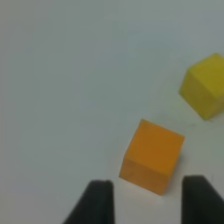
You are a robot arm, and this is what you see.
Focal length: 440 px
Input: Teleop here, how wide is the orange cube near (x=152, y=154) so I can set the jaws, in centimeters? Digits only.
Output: 4.0
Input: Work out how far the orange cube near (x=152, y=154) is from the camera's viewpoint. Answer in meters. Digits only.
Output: 0.361
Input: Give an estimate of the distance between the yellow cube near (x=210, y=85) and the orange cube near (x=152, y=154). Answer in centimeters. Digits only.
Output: 9.3
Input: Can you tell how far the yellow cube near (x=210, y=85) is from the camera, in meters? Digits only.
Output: 0.410
